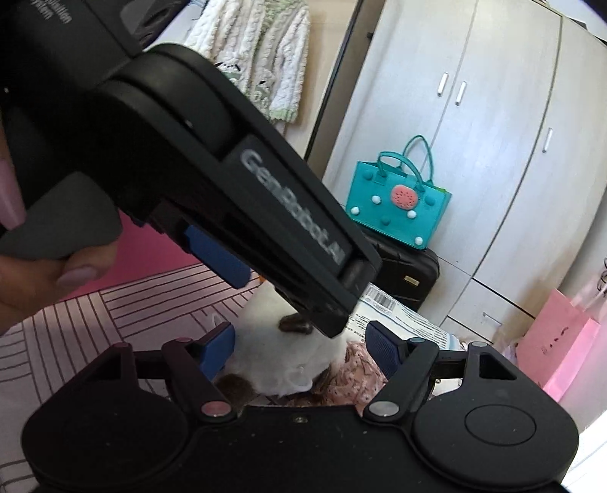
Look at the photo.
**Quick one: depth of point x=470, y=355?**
around 76 mm

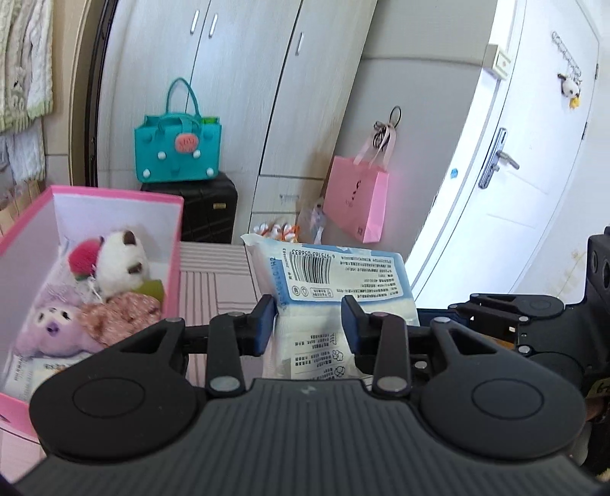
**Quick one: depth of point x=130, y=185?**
around 984 mm

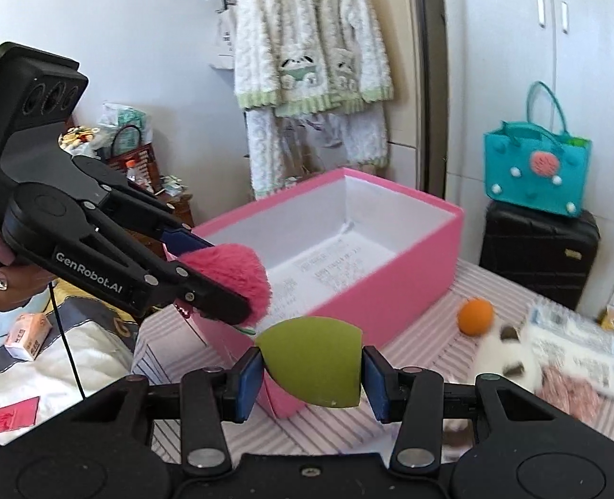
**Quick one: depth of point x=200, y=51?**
around 1381 mm

